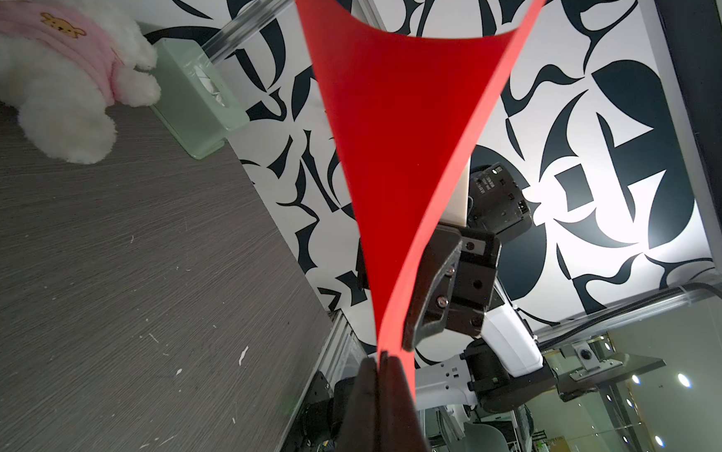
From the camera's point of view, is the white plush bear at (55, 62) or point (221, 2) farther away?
point (221, 2)
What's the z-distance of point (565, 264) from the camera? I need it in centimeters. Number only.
69.2
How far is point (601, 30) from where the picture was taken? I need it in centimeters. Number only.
55.7
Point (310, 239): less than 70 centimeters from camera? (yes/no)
no
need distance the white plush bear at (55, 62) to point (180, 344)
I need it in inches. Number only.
14.7
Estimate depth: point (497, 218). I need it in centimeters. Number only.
24.4
